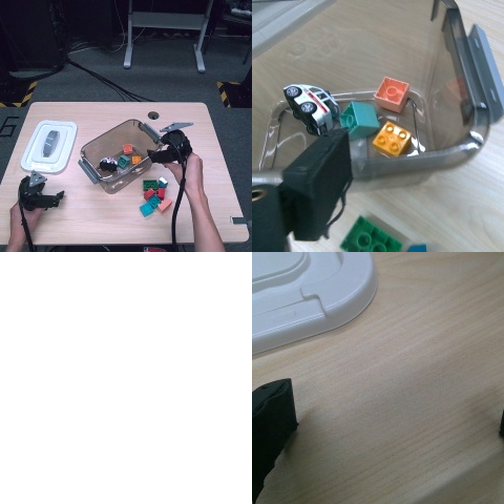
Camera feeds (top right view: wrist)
Operator: Set the gripper width for the teal brick located at (x=359, y=120): how wide is it? Tell me briefly.
Robot: About 1.7in, judging by the image.
Operator: Set the gripper width for the salmon brick located at (x=392, y=94): how wide is it? Tell me briefly.
Robot: About 1.4in, judging by the image.
Operator: Find the real distance, not the image one, between the orange brick located at (x=392, y=139) and the small toy car located at (x=309, y=106). Tell me briefly.
Robot: Just about 3.6in.
